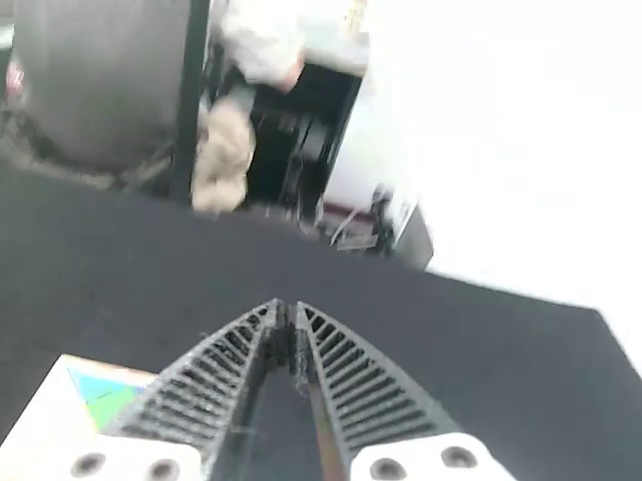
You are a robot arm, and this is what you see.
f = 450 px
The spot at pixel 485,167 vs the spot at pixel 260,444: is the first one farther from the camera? Yep.
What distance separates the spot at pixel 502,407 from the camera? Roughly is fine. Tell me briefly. Around 45 centimeters.
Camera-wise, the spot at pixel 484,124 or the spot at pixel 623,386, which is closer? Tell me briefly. The nearer one is the spot at pixel 623,386.
